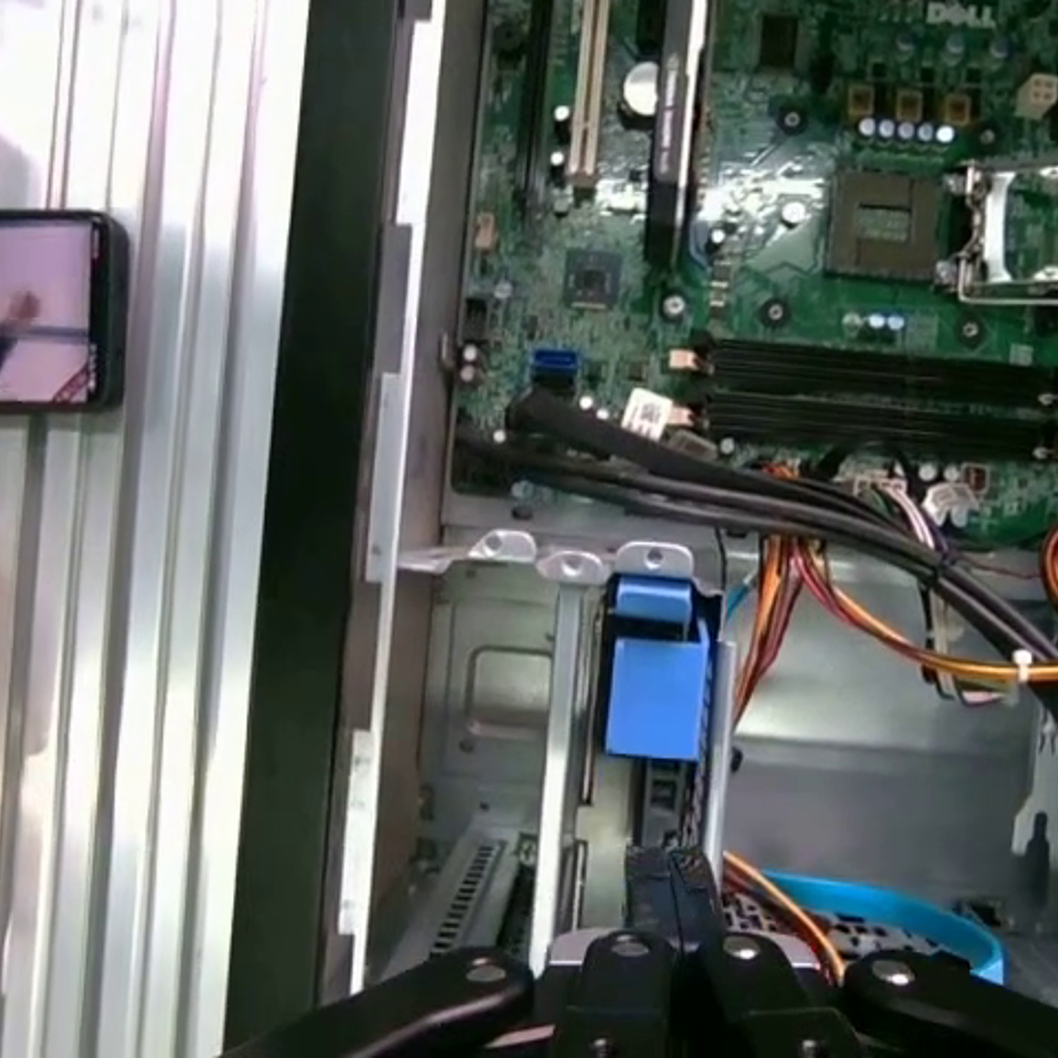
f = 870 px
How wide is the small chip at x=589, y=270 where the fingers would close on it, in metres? ~0.021 m.
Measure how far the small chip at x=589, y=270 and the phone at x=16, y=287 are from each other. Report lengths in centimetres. ~23.1 cm.
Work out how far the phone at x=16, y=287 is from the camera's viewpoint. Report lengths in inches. ~13.6 in.
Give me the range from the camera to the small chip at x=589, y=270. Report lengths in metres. ~0.335 m.
